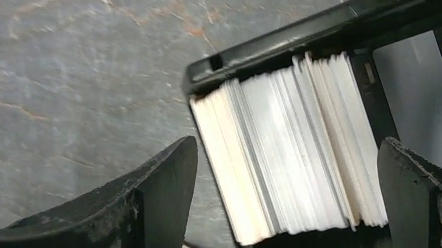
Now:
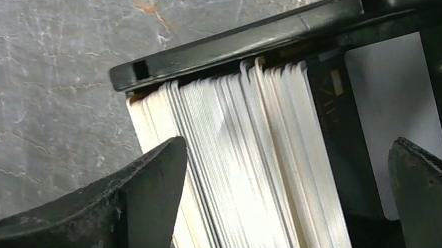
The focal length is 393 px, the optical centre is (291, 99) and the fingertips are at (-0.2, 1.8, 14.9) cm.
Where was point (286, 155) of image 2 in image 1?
[335, 132]
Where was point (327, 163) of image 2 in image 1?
[370, 134]
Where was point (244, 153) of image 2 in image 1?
[297, 135]
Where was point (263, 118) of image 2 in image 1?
[314, 101]
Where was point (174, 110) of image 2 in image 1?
[235, 103]
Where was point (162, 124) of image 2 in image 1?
[224, 117]
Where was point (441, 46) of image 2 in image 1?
out of view
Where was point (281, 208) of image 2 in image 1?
[332, 181]
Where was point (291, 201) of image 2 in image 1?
[342, 173]
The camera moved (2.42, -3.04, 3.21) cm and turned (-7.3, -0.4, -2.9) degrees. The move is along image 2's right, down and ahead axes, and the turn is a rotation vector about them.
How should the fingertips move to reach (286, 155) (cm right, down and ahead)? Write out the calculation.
Same point in image 1: (335, 132)
Lens distortion: small
Corrected for the turn = (335, 132) rotated by (7.3, 0.4, 2.9) degrees = (337, 84)
Disparity in y = 84 − 155 = -71 px
Pixels from centre = 84 − 99 = -15 px
Depth = (focal length × move down − pixels from centre × move ahead) ÷ disparity = (393 × (-3.04) − (-15) × 3.21) ÷ (-71) = (-1194.72 − (-48.15)) ÷ (-71) = -1146.57 ÷ (-71) = 16.1 cm
Right of the camera = (x − centre x) × depth ÷ focal length = (286 − 291) × 16.1 ÷ 393 = -0.2 cm
Down from the camera = (y − centre y) × depth ÷ focal length = (155 − 99) × 16.1 ÷ 393 = 2.3 cm
Offset = (right, down, depth) − fingertips = (-0.2, 2.3, 16.1) − (-0.2, 1.8, 14.9) = (0.0, 0.5, 1.2) cm
Would closing now pinch that exact spot? maybe
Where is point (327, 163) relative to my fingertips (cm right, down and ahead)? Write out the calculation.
Same point in image 1: (370, 134)
Lens distortion: small
Corrected for the turn = (370, 134) rotated by (7.3, 0.4, 2.9) degrees = (372, 88)
Disparity in y = 88 − 163 = -75 px
Pixels from centre = 88 − 99 = -11 px
Depth = (focal length × move down − pixels from centre × move ahead) ÷ disparity = (393 × (-3.04) − (-11) × 3.21) ÷ (-75) = (-1194.72 − (-35.31)) ÷ (-75) = -1159.41 ÷ (-75) = 15.5 cm
Right of the camera = (x − centre x) × depth ÷ focal length = (327 − 291) × 15.5 ÷ 393 = 1.4 cm
Down from the camera = (y − centre y) × depth ÷ focal length = (163 − 99) × 15.5 ÷ 393 = 2.5 cm
Offset = (right, down, depth) − fingertips = (1.4, 2.5, 15.5) − (-0.2, 1.8, 14.9) = (1.6, 0.7, 0.6) cm
Would closing now pinch that exact spot? yes
